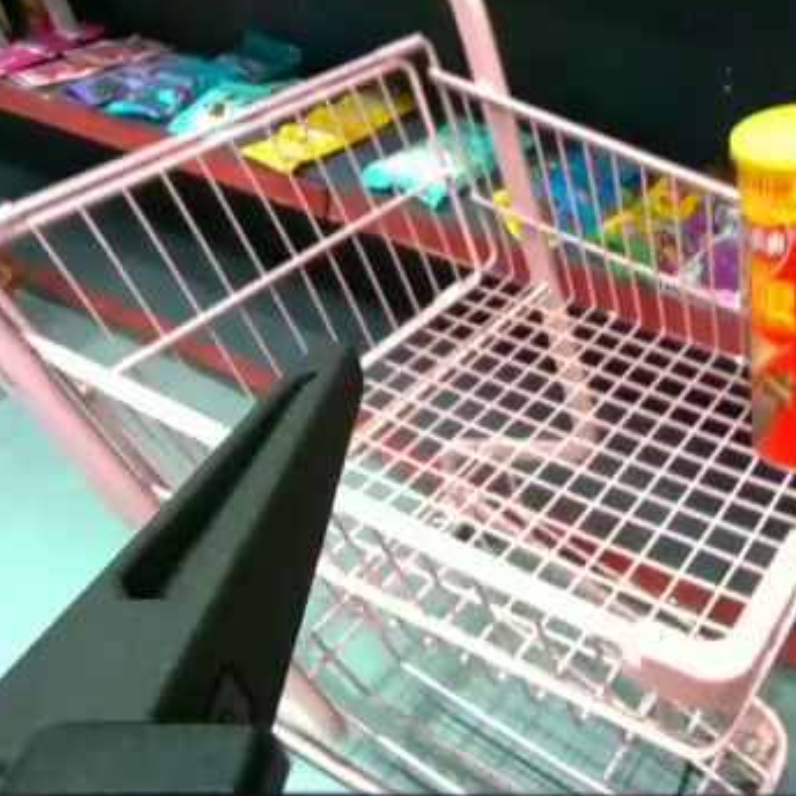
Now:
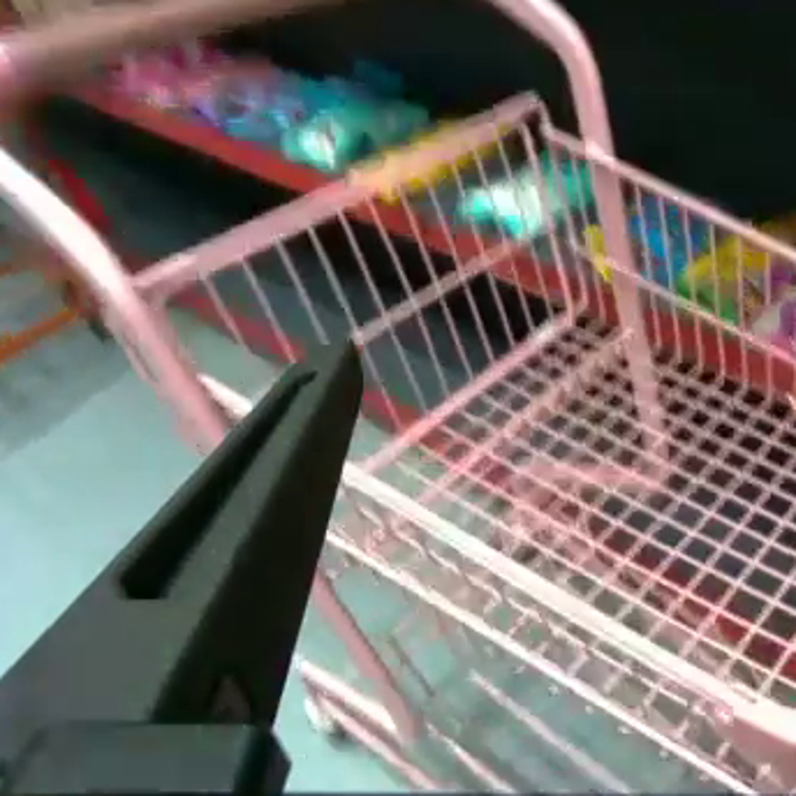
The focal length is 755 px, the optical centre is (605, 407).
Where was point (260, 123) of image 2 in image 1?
[142, 103]
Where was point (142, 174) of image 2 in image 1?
[29, 175]
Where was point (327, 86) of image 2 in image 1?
[217, 63]
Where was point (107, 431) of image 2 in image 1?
[3, 448]
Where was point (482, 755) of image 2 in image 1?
[425, 751]
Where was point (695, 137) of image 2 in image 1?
[605, 92]
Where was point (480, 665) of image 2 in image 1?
[419, 657]
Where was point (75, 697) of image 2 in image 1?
on the gripper
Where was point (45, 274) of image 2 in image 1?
out of view
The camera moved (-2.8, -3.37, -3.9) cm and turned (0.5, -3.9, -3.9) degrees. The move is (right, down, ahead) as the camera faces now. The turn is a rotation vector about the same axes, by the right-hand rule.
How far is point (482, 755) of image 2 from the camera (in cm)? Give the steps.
Match in image 1: (425, 751)
Lens distortion: small
With the camera's turn undone = (425, 751) rotated by (-0.5, 3.9, 3.9) degrees = (455, 743)
Disparity in x = 455 - 482 = -27 px
Pixels from centre = 455 - 605 = -150 px
Depth = (focal length * move right - pixels from centre * move ahead) / disparity = (755 * (-2.8) - (-150) * (-3.9)) / (-27) = (-2114 - 585) / (-27) = -2699 / (-27) = 100.0 cm
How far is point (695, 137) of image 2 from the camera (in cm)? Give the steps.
Match in image 1: (605, 92)
Lens distortion: small
With the camera's turn undone = (605, 92) rotated by (-0.5, 3.9, 3.9) degrees = (678, 101)
Disparity in y = 101 - 137 = -36 px
Pixels from centre = 101 - 407 = -306 px
Depth = (focal length * move down - pixels from centre * move ahead) / disparity = (755 * (-3.37) - (-306) * (-3.9)) / (-36) = (-2544.35 - 1193.4) / (-36) = -3737.75 / (-36) = 103.8 cm
